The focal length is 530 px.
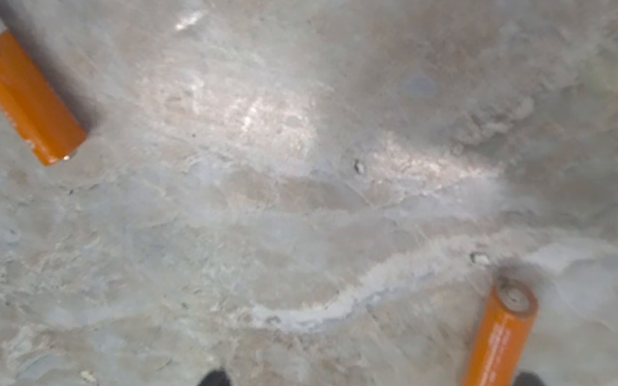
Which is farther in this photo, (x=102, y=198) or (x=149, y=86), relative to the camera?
(x=102, y=198)

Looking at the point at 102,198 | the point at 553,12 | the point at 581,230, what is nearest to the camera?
the point at 553,12

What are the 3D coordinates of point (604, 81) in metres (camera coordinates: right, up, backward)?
(0.054, 0.019, -0.090)

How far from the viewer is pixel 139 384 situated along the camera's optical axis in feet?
0.563

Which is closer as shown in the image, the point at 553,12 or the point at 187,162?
the point at 553,12

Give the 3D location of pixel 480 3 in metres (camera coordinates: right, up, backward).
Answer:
(0.031, 0.032, -0.089)

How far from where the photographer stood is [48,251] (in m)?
0.152

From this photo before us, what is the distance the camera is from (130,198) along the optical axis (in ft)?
0.441

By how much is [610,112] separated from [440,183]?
36 mm

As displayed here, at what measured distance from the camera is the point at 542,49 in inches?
3.55

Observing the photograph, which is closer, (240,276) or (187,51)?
(187,51)

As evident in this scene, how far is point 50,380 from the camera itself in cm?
18.1

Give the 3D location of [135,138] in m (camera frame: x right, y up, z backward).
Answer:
(-0.038, 0.012, -0.125)

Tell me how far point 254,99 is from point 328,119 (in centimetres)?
1.6

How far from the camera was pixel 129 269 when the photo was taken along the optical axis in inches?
5.80

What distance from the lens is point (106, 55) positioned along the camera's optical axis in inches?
4.52

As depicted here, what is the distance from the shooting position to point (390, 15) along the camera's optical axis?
9.4cm

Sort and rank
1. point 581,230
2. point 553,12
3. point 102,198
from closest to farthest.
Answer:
1. point 553,12
2. point 581,230
3. point 102,198

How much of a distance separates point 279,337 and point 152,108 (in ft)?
0.211

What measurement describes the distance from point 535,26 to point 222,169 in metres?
0.072

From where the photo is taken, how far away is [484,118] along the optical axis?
0.100 meters

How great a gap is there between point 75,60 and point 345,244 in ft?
0.228
